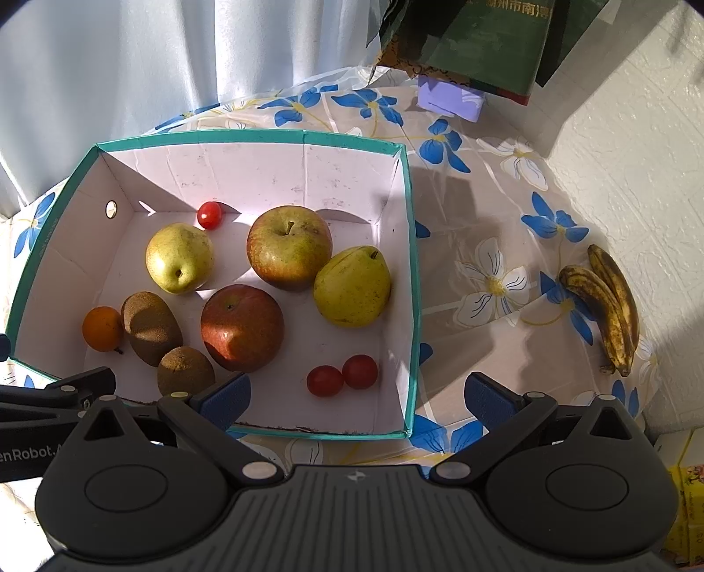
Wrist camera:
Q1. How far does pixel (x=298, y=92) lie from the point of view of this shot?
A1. About 41.7 centimeters

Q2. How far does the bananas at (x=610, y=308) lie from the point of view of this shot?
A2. About 29.0 centimeters

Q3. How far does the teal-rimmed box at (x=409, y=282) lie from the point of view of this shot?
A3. About 19.7 centimeters

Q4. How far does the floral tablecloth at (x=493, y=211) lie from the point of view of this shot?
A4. About 35.9 centimeters

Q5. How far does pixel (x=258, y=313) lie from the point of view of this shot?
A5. About 22.5 centimeters

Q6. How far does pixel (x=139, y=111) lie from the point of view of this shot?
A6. About 33.6 centimeters

